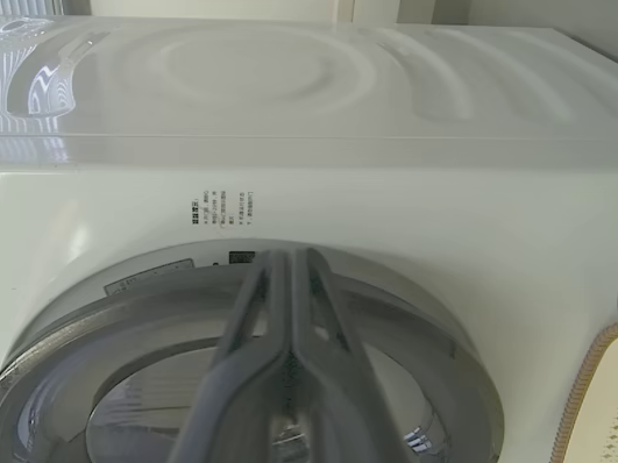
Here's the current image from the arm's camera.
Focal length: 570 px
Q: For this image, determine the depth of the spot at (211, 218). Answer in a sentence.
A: The spot at (211, 218) appears at a camera distance of 39.5 centimetres.
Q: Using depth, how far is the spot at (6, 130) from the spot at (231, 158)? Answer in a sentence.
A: From the spot at (6, 130) to the spot at (231, 158) it is 16.7 centimetres.
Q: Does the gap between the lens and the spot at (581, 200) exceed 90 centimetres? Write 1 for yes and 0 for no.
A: 0
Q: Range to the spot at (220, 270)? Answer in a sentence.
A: The spot at (220, 270) is at a depth of 39.6 centimetres.
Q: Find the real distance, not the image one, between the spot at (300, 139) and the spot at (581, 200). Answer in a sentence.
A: In the real scene, the spot at (300, 139) and the spot at (581, 200) are separated by 20.6 centimetres, point to point.
